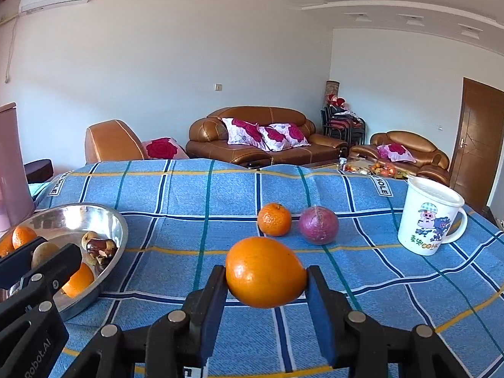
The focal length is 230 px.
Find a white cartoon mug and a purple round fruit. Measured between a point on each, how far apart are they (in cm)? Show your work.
White cartoon mug: at (428, 216), depth ≈ 26.5 cm
Purple round fruit: at (318, 230), depth ≈ 28.3 cm
Offset across the image ≈ 16.0 cm
Depth offset = 28.3 − 26.5 = 1.8 cm
Total distance = √(offset across the image² + depth offset²) = √(16.0² + 1.8²) = 16.1 cm
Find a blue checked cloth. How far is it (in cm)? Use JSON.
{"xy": [433, 292], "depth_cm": 21.6}
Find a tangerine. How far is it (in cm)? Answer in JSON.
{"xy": [274, 218], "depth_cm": 30.5}
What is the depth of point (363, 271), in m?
0.254
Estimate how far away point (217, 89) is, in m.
2.581
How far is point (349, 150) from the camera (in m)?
3.245
